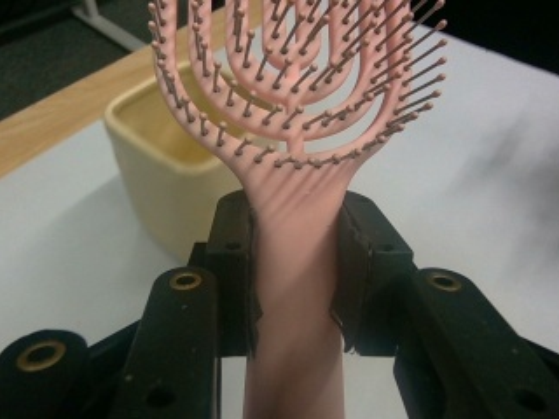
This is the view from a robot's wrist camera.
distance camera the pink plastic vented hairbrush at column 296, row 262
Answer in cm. It's about 9.2 centimeters away.
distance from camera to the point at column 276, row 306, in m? About 0.092 meters from the camera.
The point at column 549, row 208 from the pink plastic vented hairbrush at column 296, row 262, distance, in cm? It comes to 34.4 centimeters.
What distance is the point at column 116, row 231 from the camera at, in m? I'd estimate 0.289 meters.
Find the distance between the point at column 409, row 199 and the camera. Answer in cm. It's 33.7 centimeters away.
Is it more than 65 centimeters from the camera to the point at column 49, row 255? no
